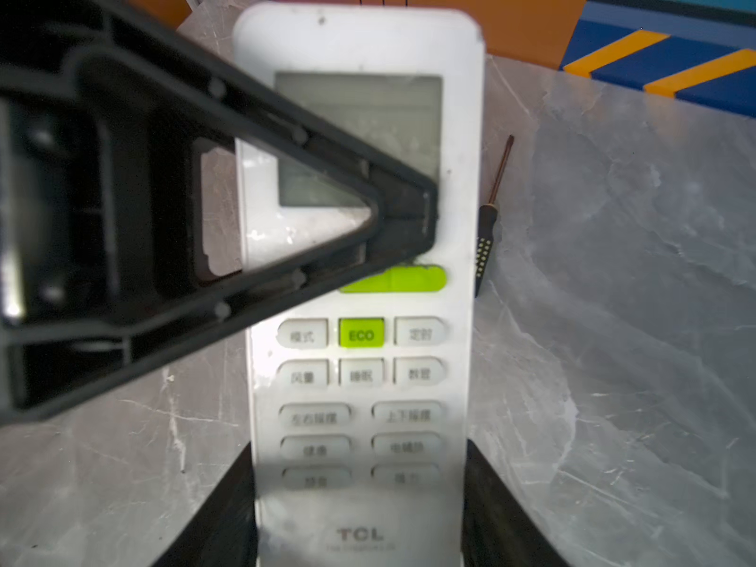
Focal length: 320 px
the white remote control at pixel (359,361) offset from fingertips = Right 0.1 cm / up 3.7 cm / back 0.3 cm.
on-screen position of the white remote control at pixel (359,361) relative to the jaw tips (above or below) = Above.
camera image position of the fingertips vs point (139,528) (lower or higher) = Higher.
